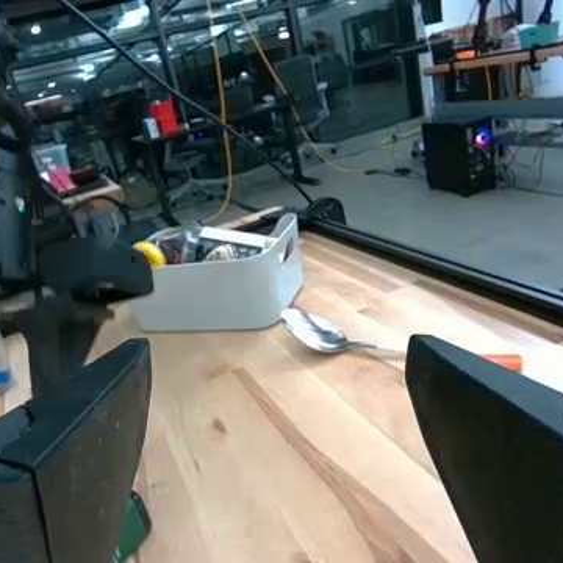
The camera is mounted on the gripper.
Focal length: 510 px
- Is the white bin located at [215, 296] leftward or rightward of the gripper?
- Left.
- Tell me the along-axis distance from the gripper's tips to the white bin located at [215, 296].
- Approximately 38.5 centimeters.
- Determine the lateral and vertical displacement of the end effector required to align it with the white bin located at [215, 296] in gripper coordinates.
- Left: 3.9 centimeters; down: 14.2 centimeters.
